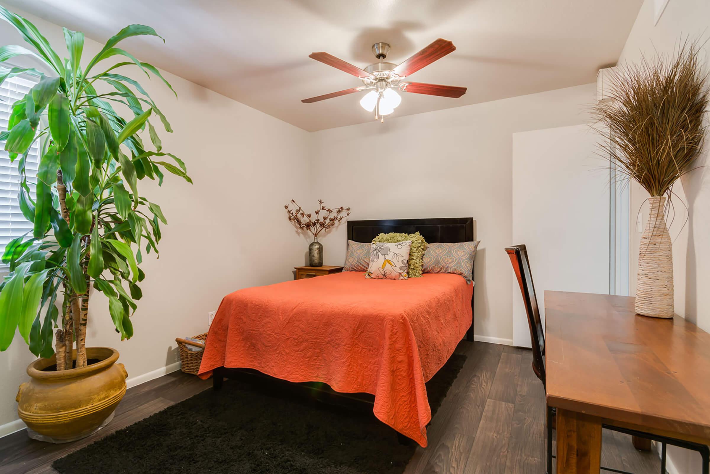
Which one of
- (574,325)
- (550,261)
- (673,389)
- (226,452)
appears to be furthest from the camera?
(550,261)

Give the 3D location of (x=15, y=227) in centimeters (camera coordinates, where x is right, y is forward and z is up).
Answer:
(-207, 209, 6)

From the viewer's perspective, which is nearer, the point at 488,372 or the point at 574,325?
the point at 574,325

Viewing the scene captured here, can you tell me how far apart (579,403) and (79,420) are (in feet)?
7.65

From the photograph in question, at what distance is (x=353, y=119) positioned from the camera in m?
4.20

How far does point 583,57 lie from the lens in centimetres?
269

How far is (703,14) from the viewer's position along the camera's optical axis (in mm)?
1246

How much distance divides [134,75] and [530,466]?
11.8ft

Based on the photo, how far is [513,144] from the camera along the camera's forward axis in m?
3.24

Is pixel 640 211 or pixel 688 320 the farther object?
pixel 640 211

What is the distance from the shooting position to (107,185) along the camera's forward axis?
6.24 ft

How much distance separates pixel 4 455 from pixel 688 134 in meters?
3.47

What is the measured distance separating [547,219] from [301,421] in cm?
265

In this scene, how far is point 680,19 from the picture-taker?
146 centimetres

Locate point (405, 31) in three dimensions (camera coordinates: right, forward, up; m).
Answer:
(0.34, 2.32, 1.39)

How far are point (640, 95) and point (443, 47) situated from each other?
1034 millimetres

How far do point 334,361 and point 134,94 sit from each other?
2.52 metres

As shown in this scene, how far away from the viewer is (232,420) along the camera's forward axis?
2.07 metres

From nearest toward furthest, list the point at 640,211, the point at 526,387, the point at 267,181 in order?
1. the point at 640,211
2. the point at 526,387
3. the point at 267,181

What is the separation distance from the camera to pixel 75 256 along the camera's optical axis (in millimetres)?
1702

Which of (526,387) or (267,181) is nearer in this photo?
(526,387)

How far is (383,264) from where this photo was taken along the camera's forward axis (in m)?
3.28

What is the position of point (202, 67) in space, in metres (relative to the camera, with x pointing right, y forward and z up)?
(-1.25, 2.81, 1.39)
